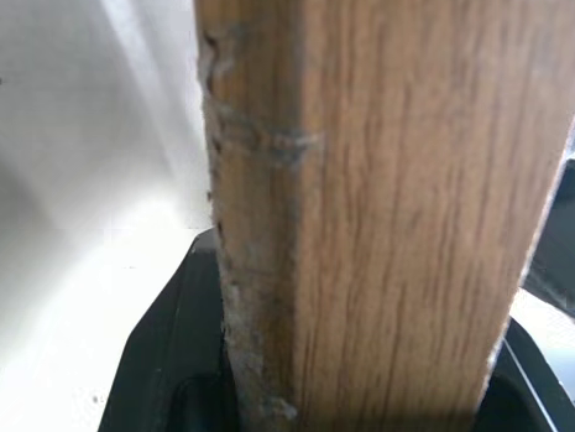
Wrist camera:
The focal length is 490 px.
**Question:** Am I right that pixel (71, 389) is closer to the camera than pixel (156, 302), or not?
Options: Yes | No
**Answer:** No

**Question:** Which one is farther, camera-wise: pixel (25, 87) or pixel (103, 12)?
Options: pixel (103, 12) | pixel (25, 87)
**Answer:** pixel (103, 12)

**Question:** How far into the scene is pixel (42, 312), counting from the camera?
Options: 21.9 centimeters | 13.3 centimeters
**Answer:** 13.3 centimeters

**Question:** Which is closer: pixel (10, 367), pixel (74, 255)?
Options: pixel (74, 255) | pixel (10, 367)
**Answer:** pixel (10, 367)

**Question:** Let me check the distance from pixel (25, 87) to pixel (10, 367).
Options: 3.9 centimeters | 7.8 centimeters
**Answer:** 7.8 centimeters

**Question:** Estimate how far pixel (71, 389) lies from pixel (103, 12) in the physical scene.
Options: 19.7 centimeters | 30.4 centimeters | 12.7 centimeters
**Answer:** 12.7 centimeters

